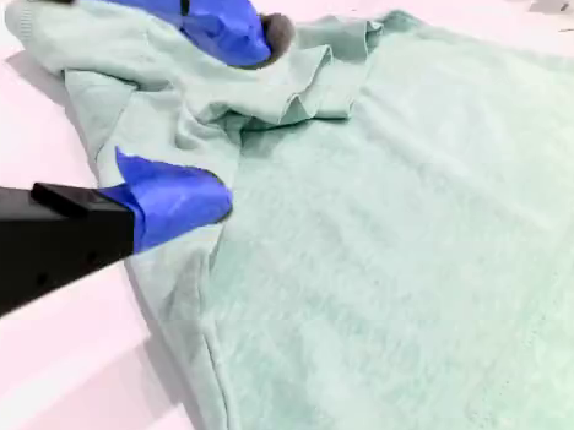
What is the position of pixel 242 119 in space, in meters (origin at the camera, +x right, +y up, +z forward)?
(-0.019, 0.045, 0.222)

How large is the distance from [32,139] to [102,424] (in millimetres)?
139

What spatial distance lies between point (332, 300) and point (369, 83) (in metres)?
0.14

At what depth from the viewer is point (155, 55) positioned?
252 mm

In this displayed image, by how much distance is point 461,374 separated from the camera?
13.9 centimetres

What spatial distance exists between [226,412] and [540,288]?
0.326 ft

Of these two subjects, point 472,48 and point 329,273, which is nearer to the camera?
point 329,273

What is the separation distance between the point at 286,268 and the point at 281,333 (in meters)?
0.03

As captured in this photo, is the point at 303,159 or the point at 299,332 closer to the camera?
the point at 299,332

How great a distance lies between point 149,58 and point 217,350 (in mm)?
170

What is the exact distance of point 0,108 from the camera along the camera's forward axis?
233 millimetres

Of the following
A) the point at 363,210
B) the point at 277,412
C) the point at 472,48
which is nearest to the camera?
the point at 277,412

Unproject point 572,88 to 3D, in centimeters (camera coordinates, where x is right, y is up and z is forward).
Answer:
(13.5, 6.6, 25.3)

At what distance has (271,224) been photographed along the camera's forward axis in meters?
0.18

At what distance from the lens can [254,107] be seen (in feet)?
0.72

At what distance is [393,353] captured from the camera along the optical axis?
0.467 feet

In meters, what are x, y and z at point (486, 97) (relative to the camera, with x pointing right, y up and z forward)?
(0.092, 0.060, 0.245)

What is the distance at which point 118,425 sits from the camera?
129 millimetres

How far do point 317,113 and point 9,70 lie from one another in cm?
15.6

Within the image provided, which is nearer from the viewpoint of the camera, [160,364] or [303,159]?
[160,364]

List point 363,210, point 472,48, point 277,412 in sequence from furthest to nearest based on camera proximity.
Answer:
point 472,48 → point 363,210 → point 277,412

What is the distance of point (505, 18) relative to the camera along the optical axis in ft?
1.05

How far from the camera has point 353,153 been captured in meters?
0.21
